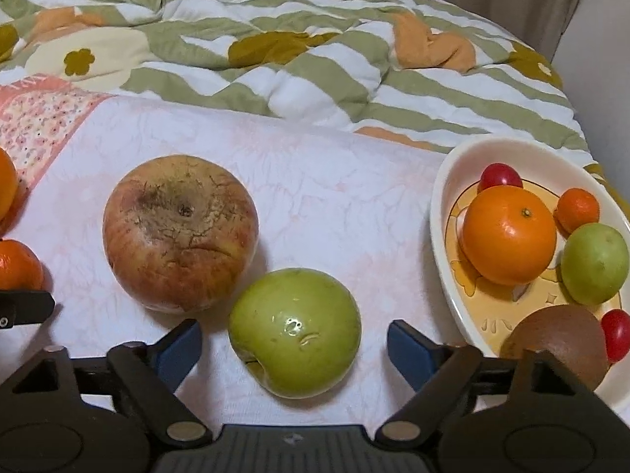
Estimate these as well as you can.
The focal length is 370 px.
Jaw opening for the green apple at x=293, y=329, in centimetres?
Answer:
About 5.2 centimetres
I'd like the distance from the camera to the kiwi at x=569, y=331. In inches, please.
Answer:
About 5.4 inches
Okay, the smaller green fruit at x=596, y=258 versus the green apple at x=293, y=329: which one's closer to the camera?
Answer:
The green apple
